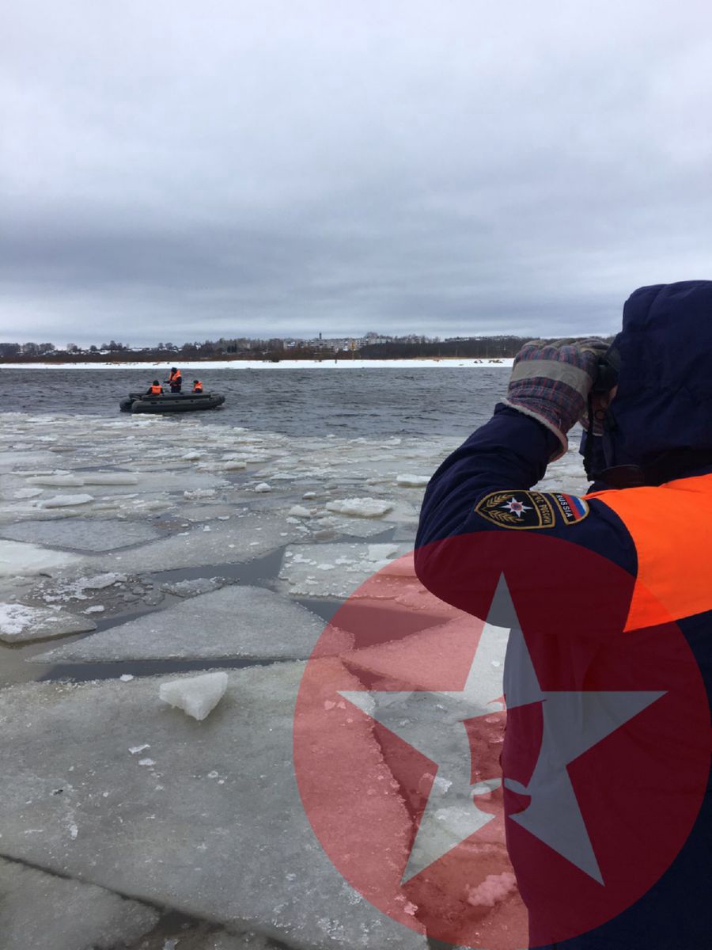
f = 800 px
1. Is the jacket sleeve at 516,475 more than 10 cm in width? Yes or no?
Yes
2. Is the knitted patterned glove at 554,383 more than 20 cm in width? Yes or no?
No
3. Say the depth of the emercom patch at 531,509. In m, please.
0.866 m
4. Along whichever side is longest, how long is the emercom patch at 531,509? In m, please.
0.122 m
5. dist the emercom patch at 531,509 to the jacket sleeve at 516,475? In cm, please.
8.7 cm
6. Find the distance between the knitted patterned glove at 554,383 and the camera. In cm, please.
96.9 cm
